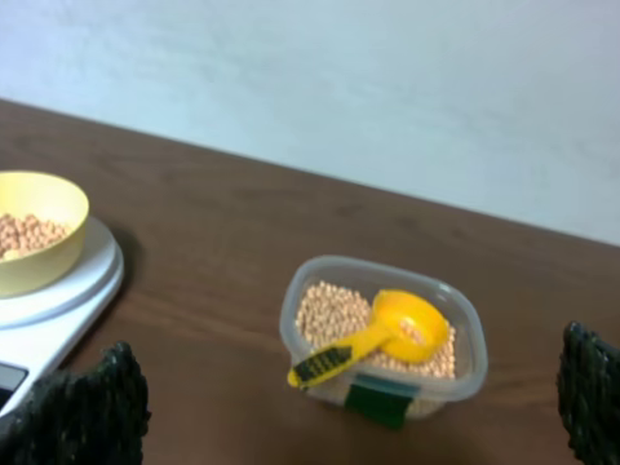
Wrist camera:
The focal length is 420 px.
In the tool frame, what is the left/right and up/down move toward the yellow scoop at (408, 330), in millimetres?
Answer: 55mm right, 144mm down
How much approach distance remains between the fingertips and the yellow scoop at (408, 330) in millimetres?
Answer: 206mm
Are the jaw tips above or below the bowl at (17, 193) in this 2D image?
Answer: below
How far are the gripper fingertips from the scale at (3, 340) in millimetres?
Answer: 314mm
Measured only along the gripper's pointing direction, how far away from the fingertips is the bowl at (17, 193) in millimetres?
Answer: 259mm
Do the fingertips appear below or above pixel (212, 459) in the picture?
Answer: above
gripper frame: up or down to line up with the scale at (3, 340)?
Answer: down
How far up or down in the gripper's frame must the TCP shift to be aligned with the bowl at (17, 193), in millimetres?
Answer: 46mm down
